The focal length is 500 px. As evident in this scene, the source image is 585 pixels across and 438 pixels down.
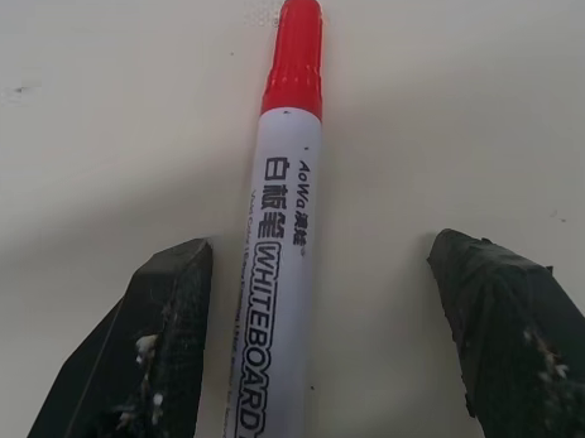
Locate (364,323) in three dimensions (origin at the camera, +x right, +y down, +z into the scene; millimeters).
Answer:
(15, 22, 106)

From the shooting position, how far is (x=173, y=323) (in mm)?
78

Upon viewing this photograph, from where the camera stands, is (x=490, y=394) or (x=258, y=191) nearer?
(x=490, y=394)

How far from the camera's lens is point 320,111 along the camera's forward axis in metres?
0.111

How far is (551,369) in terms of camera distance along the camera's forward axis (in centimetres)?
6.4

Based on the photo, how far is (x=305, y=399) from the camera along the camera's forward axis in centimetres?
10.2

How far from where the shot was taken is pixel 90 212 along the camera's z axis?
11.3cm

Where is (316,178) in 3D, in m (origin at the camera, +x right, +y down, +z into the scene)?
(0.005, -0.008, 0.105)

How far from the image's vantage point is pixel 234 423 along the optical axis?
87mm

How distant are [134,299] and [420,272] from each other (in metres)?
0.060

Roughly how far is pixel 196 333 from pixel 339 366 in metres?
0.030

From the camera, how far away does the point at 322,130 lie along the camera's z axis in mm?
111

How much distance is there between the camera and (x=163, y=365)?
70 mm

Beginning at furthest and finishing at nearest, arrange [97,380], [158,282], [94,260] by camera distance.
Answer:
[94,260] → [158,282] → [97,380]

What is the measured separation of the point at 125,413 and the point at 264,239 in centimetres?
4.4

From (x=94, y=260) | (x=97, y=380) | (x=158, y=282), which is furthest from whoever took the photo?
(x=94, y=260)

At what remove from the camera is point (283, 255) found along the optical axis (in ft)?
0.312

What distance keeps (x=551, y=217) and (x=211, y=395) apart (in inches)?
3.29

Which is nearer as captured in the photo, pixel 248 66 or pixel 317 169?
pixel 317 169

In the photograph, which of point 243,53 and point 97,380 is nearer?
point 97,380

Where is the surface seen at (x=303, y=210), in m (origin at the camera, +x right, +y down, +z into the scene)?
(0.002, -0.002, 0.099)

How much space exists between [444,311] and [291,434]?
0.041 metres

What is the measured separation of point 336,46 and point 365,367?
8.0 centimetres
